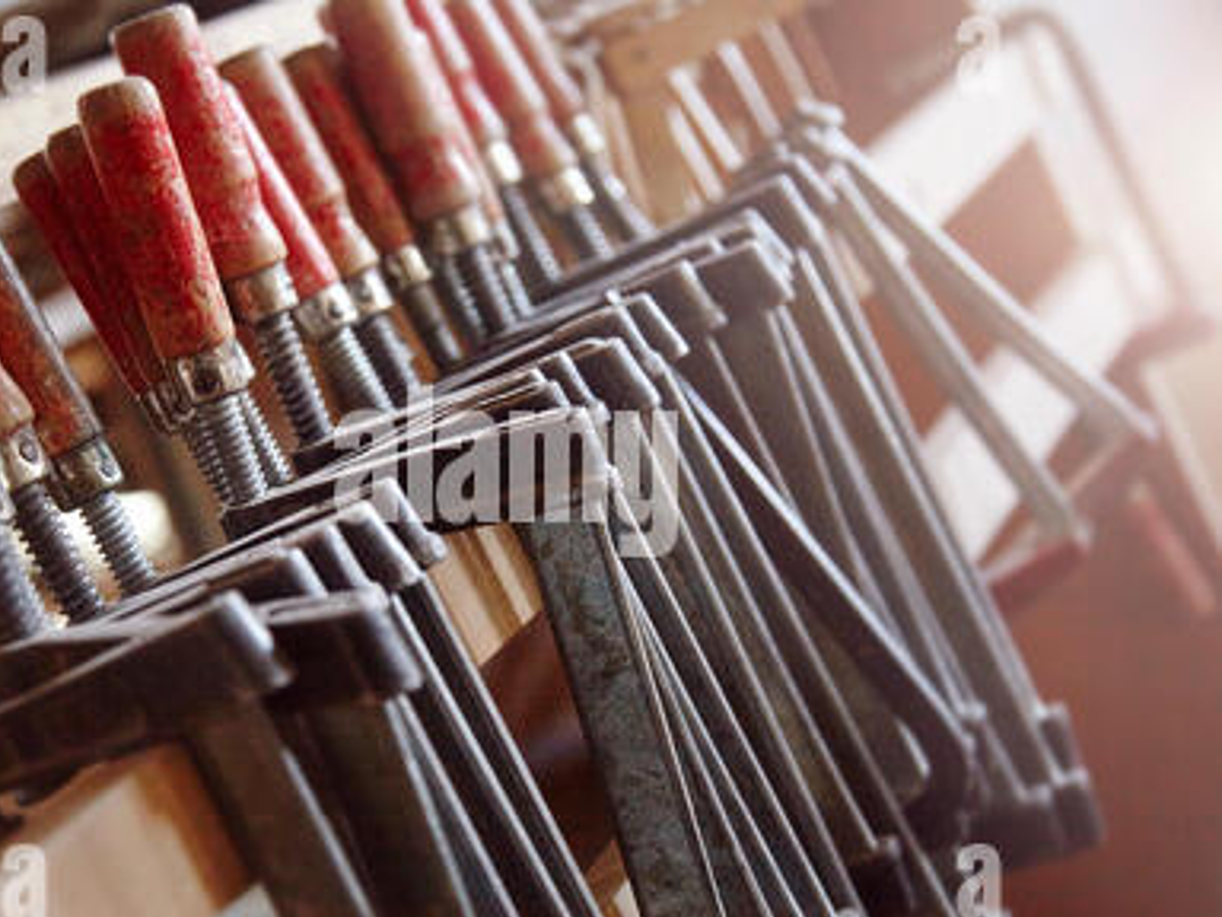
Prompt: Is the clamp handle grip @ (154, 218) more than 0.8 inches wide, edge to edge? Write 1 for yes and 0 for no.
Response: 1

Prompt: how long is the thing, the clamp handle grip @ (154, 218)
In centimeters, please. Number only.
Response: 10.7

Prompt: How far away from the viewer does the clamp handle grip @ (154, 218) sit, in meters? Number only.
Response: 1.098

